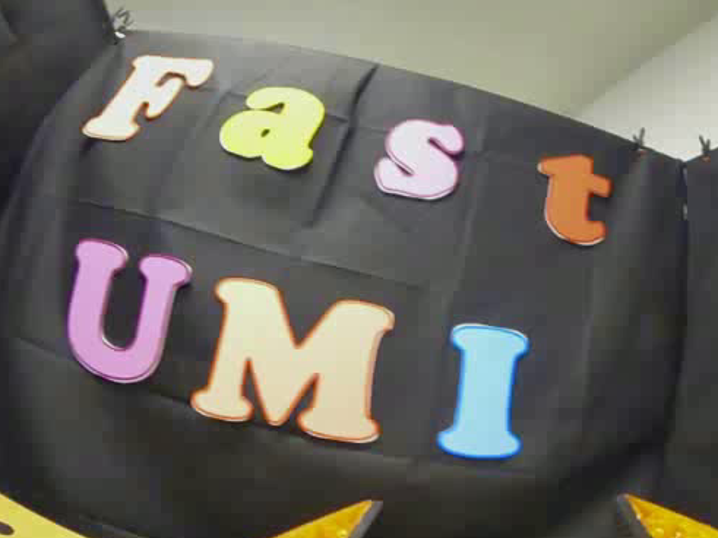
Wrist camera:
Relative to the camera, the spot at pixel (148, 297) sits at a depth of 92 centimeters.
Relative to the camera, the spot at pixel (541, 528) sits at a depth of 77 centimeters.
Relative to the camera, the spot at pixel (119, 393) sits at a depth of 85 centimeters.
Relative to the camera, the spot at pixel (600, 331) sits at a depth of 89 centimeters.
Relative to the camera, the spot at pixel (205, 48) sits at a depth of 120 centimeters.
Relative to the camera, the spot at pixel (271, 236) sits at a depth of 99 centimeters.
